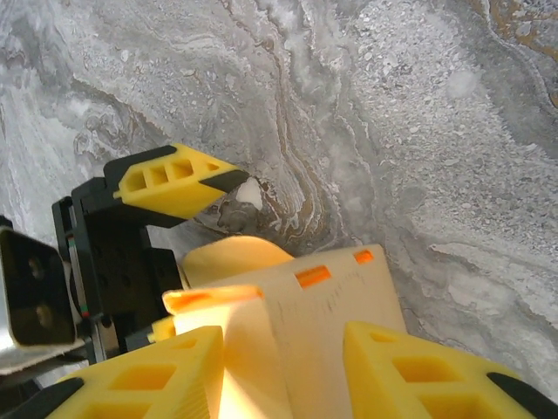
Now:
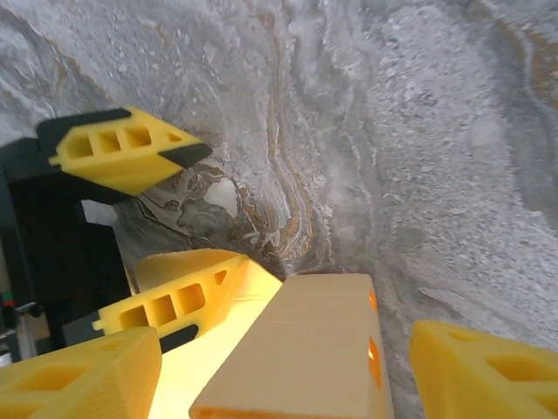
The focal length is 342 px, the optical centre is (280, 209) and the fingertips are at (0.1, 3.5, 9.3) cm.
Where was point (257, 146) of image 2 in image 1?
[271, 145]
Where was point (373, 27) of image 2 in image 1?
[348, 25]
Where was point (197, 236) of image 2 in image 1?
[233, 232]
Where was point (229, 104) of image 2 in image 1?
[248, 116]
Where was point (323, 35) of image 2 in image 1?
[310, 43]
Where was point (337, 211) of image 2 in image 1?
[343, 186]
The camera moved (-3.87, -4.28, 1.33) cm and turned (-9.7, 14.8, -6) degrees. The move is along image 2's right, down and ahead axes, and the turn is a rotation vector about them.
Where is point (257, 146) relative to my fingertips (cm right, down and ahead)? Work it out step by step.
Same point in image 1: (271, 145)
Lens distortion: small
With the camera's turn undone = (271, 145) rotated by (9.7, -14.8, 6) degrees = (188, 73)
Disparity in y = 73 - 146 = -73 px
Pixels from centre = 73 - 209 = -136 px
Depth = (focal length × move down - pixels from centre × move ahead) / disparity = (342 × (-4.28) - (-136) × 1.33) / (-73) = (-1463.76 - (-180.88)) / (-73) = -1282.88 / (-73) = 17.6 cm
Right of the camera = (x - centre x) × depth / focal length = (257 - 280) × 17.6 / 342 = -1.2 cm
Down from the camera = (y - centre y) × depth / focal length = (146 - 209) × 17.6 / 342 = -3.2 cm
From the fingertips = (right, down, depth) - fingertips = (-1.2, -3.2, 17.6) - (0.1, 3.5, 9.3) = (-1.3, -6.7, 8.3) cm
If I closed now, would that point be between the fingertips? no
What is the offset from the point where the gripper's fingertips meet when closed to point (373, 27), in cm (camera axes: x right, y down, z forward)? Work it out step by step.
Same point in image 1: (348, 25)
Lens distortion: small
With the camera's turn undone = (348, 25) rotated by (9.7, -14.8, 6) degrees = (285, -47)
Disparity in x = 285 - 373 = -88 px
Pixels from centre = 285 - 280 = 5 px
Depth = (focal length × move right - pixels from centre × move ahead) / disparity = (342 × (-3.87) - 5 × 1.33) / (-88) = (-1323.54 - 6.65) / (-88) = -1330.19 / (-88) = 15.1 cm
Right of the camera = (x - centre x) × depth / focal length = (373 - 280) × 15.1 / 342 = 4.1 cm
Down from the camera = (y - centre y) × depth / focal length = (27 - 209) × 15.1 / 342 = -8.0 cm
From the fingertips = (right, down, depth) - fingertips = (4.1, -8.0, 15.1) - (0.1, 3.5, 9.3) = (4.0, -11.5, 5.8) cm
If I closed now, would that point be between the fingertips? no
